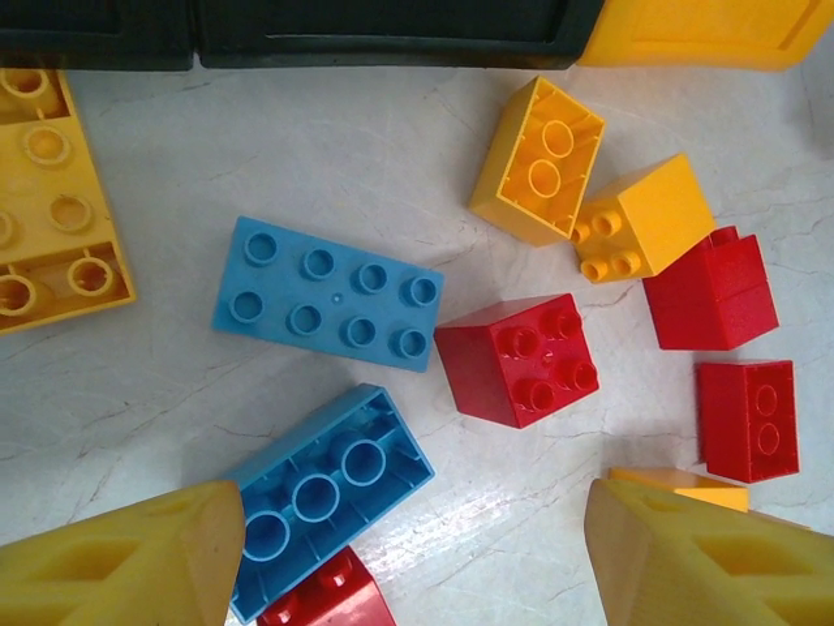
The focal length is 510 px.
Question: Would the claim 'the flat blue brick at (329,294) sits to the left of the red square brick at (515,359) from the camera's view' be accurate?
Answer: yes

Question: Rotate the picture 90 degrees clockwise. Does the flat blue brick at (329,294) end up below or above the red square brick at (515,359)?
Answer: above

